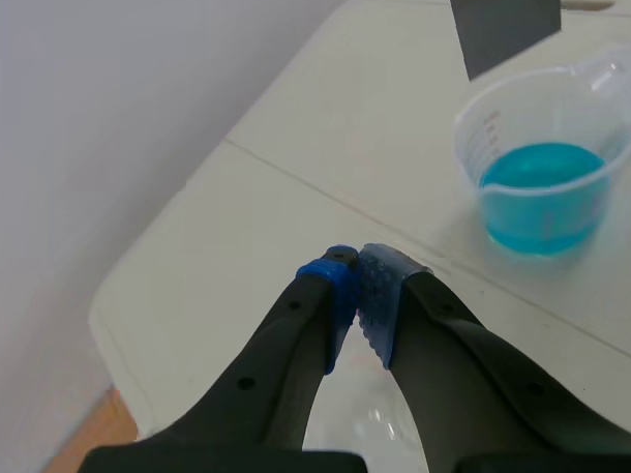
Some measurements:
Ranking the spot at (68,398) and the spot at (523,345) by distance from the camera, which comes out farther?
the spot at (68,398)

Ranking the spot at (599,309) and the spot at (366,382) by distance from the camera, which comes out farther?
the spot at (366,382)

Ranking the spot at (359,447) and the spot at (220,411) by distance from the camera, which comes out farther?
the spot at (359,447)

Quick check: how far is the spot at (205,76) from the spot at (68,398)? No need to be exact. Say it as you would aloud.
twenty-four inches

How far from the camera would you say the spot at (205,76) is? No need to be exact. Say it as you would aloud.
twenty-five inches

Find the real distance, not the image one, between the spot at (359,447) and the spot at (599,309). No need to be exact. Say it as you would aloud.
seven inches

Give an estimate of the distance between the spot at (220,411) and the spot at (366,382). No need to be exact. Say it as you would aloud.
nine inches

